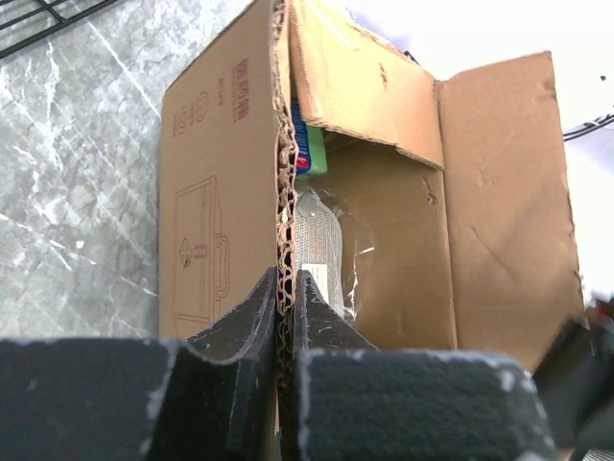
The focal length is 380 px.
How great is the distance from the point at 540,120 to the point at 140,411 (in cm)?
33.6

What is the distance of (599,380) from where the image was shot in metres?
0.182

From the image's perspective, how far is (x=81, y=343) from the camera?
0.034 m

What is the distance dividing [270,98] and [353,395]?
0.161m

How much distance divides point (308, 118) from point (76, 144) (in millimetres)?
236

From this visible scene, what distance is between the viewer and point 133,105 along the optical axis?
1.232ft

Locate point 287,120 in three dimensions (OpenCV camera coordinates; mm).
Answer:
(-8, -49, 163)

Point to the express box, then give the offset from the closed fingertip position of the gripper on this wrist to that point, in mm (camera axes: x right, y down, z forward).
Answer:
(384, 221), offset (85, -29, 232)

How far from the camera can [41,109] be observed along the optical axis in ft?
1.060

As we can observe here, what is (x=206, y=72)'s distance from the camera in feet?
0.782

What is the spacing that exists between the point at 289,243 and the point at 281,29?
10.9cm

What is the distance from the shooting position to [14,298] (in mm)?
282

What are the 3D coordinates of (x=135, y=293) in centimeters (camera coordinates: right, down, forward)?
(-15.3, 5.4, 33.7)

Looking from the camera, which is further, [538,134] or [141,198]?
[141,198]

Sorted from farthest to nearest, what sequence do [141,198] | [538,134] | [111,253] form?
[141,198] → [111,253] → [538,134]

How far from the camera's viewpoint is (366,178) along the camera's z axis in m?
0.394

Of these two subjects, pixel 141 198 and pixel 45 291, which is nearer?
pixel 45 291

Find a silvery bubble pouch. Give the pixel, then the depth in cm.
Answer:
[321, 240], 42.4 cm

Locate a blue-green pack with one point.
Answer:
[305,149]

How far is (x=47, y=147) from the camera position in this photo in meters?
0.319
